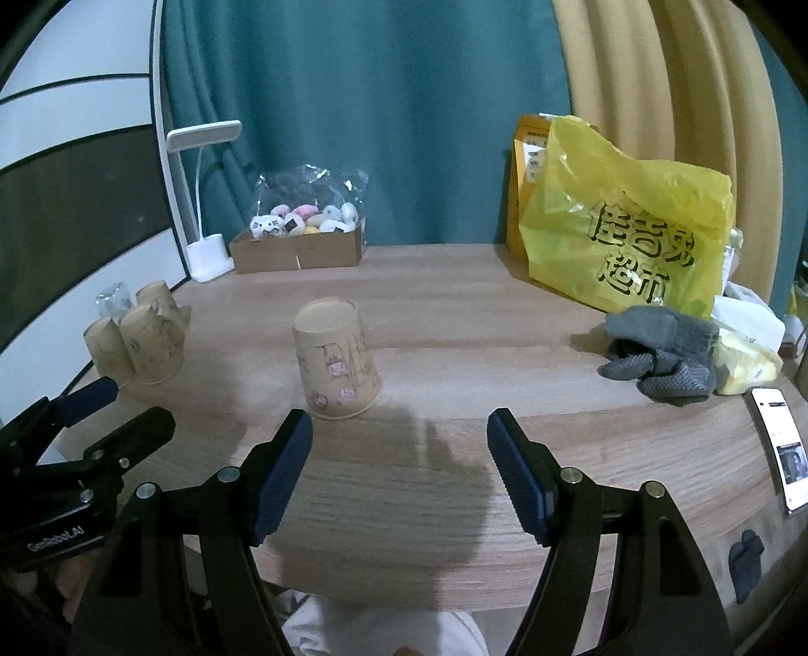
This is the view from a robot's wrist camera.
If a divider were set up midway between the white desk lamp at column 208, row 260 and the cup at column 338, row 372, which compartment would the white desk lamp at column 208, row 260 end up in, from the camera's view: right or left? left
If you counted objects on each side of the photo's vertical midline, which side's count, left or right, would leave out the white desk lamp at column 208, row 260? right
